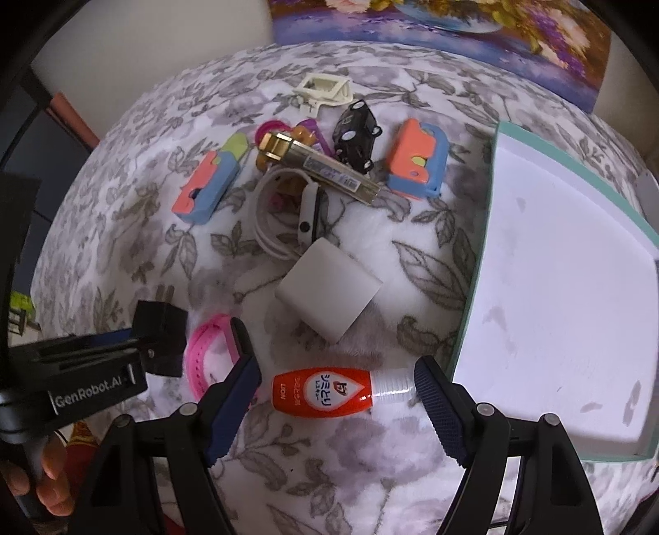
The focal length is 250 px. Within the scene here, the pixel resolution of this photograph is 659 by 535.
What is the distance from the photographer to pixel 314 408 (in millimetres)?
118

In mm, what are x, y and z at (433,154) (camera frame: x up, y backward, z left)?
(96, -151, -70)

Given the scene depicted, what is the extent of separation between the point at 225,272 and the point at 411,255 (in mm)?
128

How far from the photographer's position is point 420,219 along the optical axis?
15.9 centimetres

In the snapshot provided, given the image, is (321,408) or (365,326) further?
(365,326)

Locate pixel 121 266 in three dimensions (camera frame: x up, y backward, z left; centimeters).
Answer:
(2.5, -19.5, 22.4)

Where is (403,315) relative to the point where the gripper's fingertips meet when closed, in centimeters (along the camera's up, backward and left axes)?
(2.2, -1.5, -3.9)

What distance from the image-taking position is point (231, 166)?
18.4 centimetres

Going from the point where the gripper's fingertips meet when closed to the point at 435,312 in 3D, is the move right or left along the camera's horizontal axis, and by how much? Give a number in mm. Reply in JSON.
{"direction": "right", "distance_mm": 59}

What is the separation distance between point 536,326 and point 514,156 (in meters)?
0.144

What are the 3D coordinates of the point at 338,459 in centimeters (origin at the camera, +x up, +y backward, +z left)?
(-9.9, -12.4, -0.3)

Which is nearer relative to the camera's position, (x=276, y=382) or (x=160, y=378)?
(x=276, y=382)

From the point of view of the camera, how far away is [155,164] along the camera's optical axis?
235 millimetres

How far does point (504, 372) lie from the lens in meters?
0.121

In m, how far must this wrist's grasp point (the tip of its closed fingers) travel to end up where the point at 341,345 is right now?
0.016

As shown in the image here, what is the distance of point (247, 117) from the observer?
22.7 cm

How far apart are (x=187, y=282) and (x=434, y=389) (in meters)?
0.181

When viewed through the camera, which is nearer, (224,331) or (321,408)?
(321,408)

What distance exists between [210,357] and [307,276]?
9.2cm

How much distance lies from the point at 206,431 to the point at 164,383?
0.130 m

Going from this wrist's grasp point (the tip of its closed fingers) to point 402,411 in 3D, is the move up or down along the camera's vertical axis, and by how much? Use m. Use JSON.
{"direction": "down", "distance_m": 0.032}

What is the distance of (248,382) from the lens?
9.5cm

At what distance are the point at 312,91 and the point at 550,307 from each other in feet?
0.886

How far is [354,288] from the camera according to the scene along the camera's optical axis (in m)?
0.125

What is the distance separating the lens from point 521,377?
11.8 centimetres
